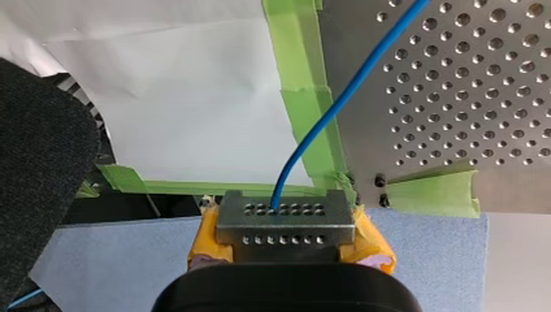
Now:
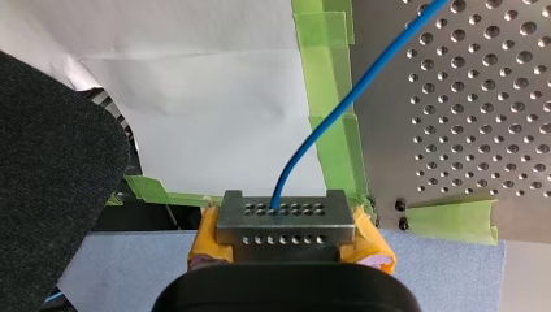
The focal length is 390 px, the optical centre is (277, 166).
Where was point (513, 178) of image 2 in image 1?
[493, 147]
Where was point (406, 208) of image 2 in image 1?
[385, 184]
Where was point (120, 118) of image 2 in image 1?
[89, 106]
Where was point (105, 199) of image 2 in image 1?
[76, 188]
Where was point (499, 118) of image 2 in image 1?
[475, 83]
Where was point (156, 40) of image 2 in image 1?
[117, 17]
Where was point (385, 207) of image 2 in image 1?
[364, 184]
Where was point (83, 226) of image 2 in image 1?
[53, 217]
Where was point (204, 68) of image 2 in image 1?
[169, 44]
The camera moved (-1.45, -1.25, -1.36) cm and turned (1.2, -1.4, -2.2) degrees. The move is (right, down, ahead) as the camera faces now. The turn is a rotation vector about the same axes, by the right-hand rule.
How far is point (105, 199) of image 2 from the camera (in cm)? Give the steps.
Match in image 1: (76, 188)
Lens distortion: small
With the camera's turn undone = (76, 188) rotated by (-1.2, 1.4, 2.2) degrees = (87, 188)
Shift in x = 87 - 105 = -18 px
Pixels from centre = 87 - 277 = -190 px
Depth = (focal length * move right - pixels from centre * move ahead) / shift = (390 * (-1.45) - (-190) * (-1.36)) / (-18) = (-565.5 - 258.4) / (-18) = -823.9 / (-18) = 45.8 cm
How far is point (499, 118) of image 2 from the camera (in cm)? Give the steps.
Match in image 1: (475, 83)
Lens distortion: small
With the camera's turn undone = (475, 83) rotated by (-1.2, 1.4, 2.2) degrees = (489, 98)
Shift in y = 98 - 118 = -20 px
Pixels from centre = 98 - 166 = -68 px
Depth = (focal length * move down - pixels from centre * move ahead) / shift = (390 * (-1.25) - (-68) * (-1.36)) / (-20) = (-487.5 - 92.48) / (-20) = -579.98 / (-20) = 29.0 cm
